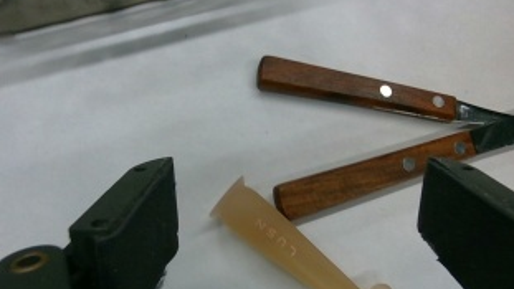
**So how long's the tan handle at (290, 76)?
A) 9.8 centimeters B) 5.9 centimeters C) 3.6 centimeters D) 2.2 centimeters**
A

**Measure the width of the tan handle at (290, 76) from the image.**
1.4 centimeters

